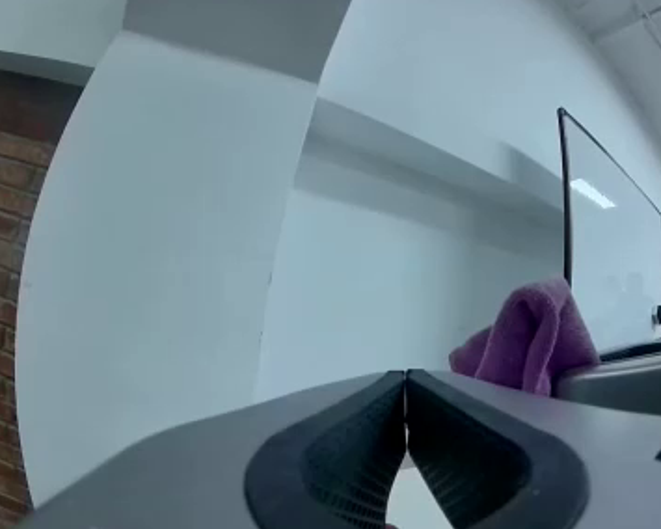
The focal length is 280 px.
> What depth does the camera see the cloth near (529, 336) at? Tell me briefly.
I'd say 11.4 cm.
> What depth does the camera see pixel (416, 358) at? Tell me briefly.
I'd say 71.6 cm.
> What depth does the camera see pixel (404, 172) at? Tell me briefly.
I'd say 71.5 cm.
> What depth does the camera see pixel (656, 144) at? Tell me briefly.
I'd say 137.8 cm.
